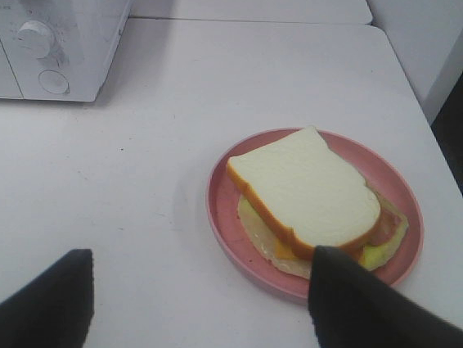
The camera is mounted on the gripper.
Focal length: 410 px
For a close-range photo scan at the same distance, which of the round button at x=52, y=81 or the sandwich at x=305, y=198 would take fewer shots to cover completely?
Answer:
The round button
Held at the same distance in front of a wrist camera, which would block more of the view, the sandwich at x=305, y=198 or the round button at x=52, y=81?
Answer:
The sandwich
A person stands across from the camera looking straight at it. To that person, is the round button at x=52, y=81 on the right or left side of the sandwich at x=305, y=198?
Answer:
Right
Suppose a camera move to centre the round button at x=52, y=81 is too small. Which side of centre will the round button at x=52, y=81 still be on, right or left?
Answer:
Left
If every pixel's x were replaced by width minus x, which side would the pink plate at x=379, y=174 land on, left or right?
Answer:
Left
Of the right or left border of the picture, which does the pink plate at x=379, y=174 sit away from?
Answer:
Left
